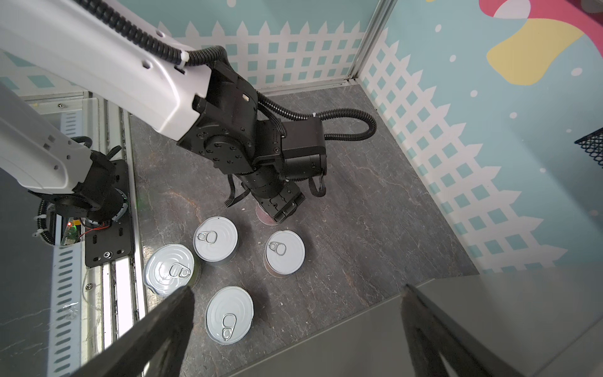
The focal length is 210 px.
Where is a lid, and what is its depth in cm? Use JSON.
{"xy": [229, 313], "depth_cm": 33.5}
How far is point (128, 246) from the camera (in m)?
0.390
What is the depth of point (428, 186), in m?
0.639
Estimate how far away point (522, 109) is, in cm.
42.3
